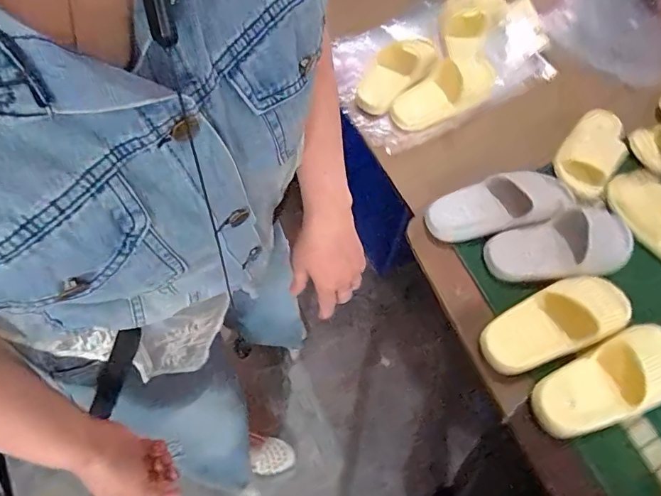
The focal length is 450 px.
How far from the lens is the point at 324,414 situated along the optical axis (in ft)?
4.255

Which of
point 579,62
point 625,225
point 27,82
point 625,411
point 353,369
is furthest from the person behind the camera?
point 353,369

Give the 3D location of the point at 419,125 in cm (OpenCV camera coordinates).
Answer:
(18.1, -24.6, 89.2)

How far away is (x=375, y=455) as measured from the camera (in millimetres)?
1228

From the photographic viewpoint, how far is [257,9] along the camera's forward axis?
263 mm

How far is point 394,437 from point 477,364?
658 millimetres

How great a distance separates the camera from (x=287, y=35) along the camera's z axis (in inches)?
11.23

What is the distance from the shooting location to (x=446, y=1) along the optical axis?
1.125 metres

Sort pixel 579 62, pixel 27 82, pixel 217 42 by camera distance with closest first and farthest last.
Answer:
pixel 27 82 → pixel 217 42 → pixel 579 62

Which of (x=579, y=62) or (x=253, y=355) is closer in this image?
(x=579, y=62)

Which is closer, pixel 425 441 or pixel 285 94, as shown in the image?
pixel 285 94

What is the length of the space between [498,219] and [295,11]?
0.603 metres

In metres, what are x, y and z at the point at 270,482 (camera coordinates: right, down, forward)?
(-0.160, 0.627, 1.198)

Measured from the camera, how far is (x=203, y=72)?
0.247m

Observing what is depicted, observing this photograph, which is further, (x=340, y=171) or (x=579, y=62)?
(x=579, y=62)

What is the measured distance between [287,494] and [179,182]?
1.143 meters

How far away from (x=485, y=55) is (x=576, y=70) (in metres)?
0.259

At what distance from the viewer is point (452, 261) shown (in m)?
0.760

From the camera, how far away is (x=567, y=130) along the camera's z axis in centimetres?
105.7

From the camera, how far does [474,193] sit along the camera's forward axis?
812 millimetres

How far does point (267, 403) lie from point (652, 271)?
1.010 metres

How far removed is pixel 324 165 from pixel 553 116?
0.894 metres

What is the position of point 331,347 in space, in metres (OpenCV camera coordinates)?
(0.004, 0.311, 1.401)
